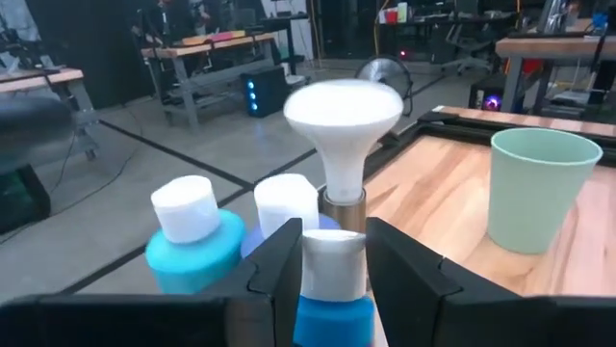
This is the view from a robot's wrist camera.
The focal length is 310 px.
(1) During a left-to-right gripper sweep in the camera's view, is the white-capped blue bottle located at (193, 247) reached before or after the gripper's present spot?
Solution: before
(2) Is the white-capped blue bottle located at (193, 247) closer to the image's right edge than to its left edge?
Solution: no
